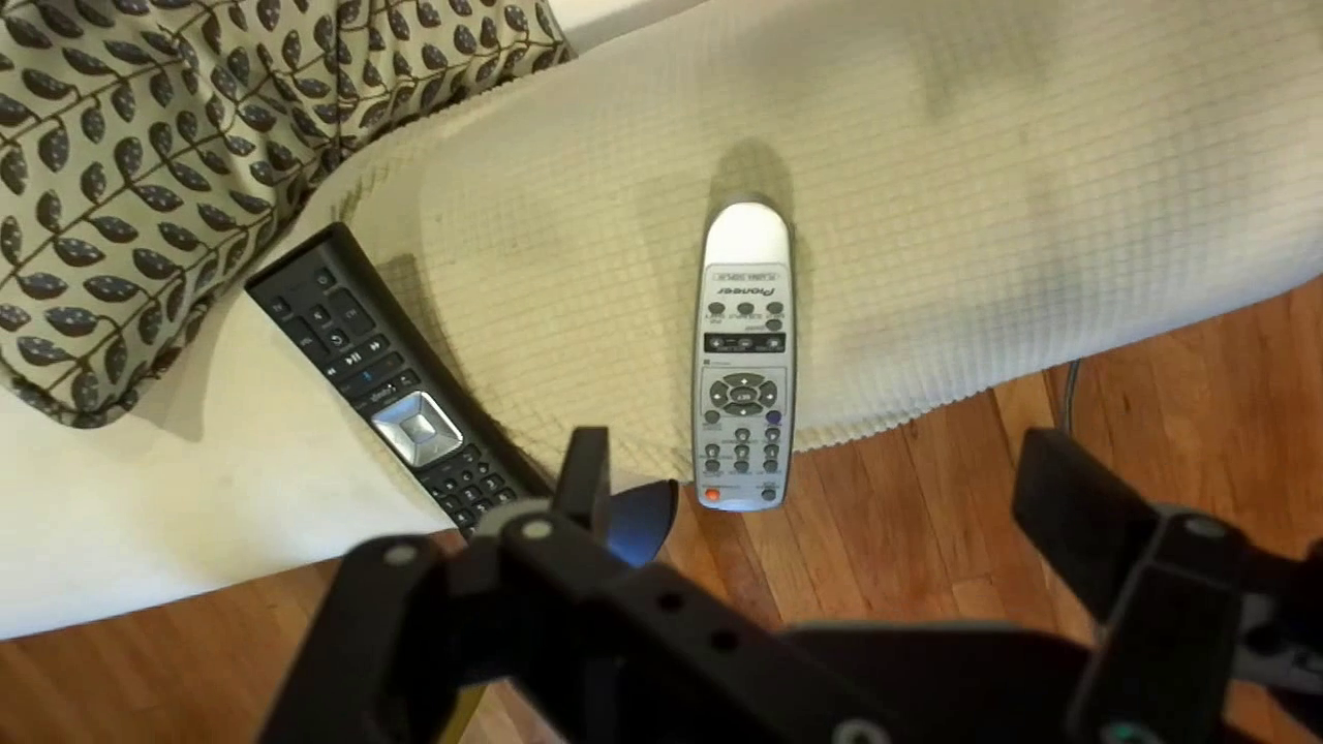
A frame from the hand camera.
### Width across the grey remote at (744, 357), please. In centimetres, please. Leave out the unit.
4.4

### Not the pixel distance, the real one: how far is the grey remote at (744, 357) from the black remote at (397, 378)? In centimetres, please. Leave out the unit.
15.5

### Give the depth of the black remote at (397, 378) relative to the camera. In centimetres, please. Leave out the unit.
33.8

